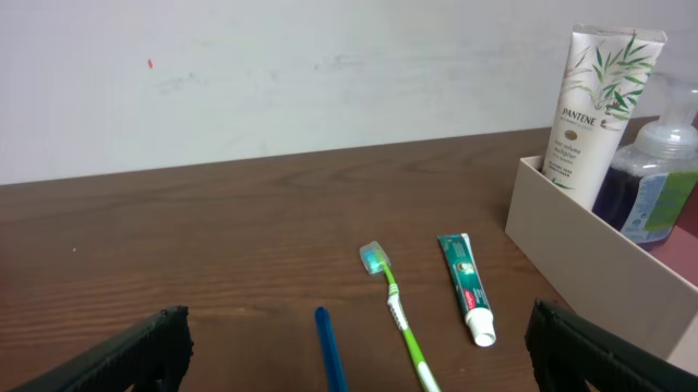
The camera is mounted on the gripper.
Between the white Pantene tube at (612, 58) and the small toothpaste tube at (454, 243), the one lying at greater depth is the small toothpaste tube.
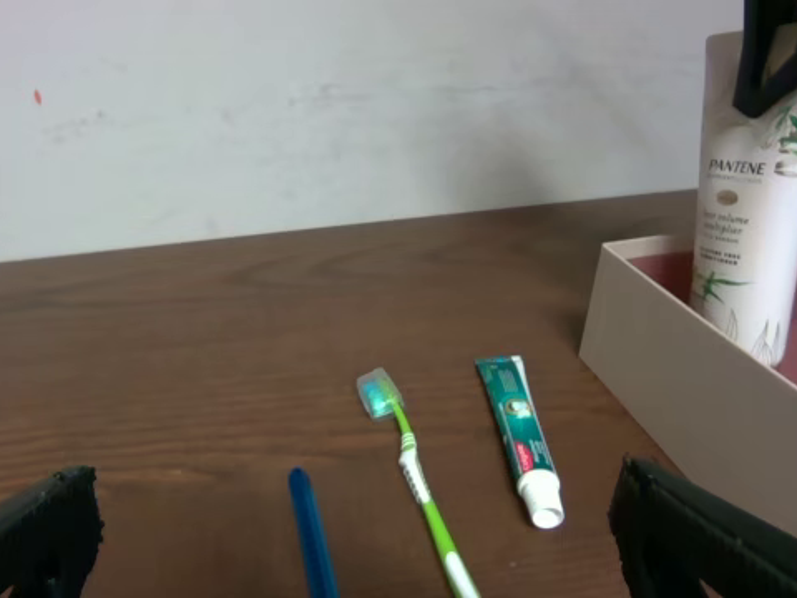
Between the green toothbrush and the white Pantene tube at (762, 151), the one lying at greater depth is the green toothbrush.
